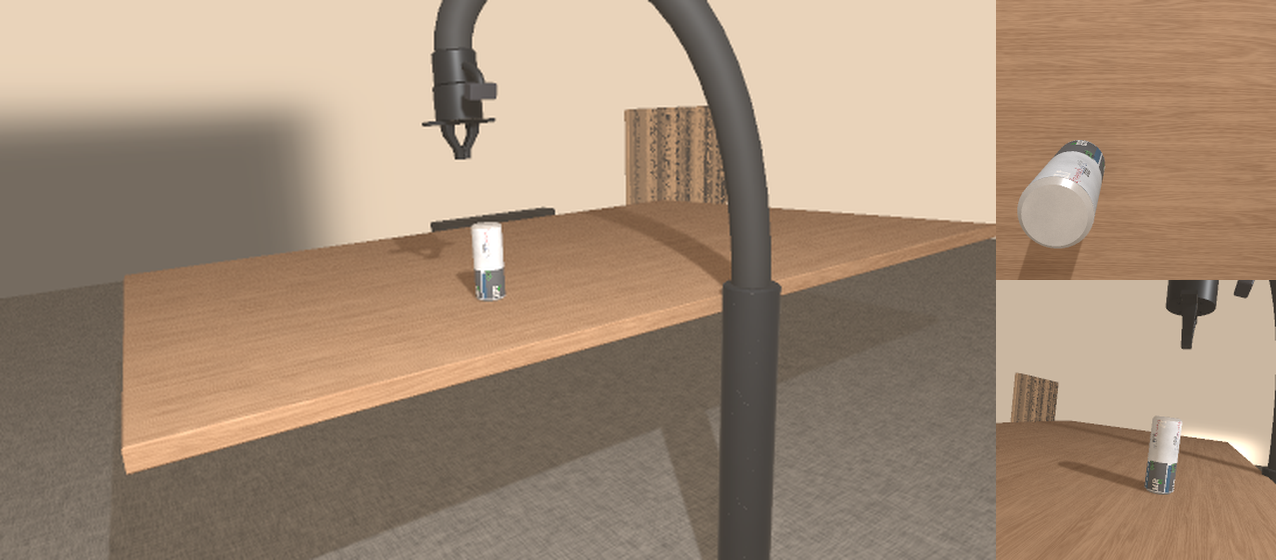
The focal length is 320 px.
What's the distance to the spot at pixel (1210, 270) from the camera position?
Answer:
37.5 cm
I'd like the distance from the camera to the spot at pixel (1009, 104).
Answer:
32.9 cm
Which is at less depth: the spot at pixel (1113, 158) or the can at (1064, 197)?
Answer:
The can at (1064, 197)
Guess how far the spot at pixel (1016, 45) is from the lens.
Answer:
31.8 cm
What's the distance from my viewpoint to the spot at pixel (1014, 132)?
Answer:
33.5 cm
